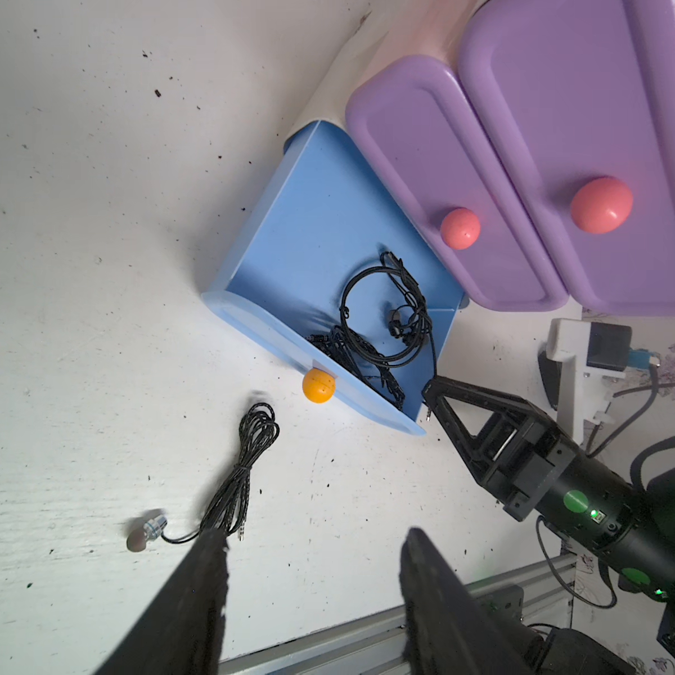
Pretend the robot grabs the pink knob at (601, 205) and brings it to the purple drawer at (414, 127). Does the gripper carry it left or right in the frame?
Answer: Left
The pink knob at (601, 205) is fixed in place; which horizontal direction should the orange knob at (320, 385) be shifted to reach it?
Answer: Right
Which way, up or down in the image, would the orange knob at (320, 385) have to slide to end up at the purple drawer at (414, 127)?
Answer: Up
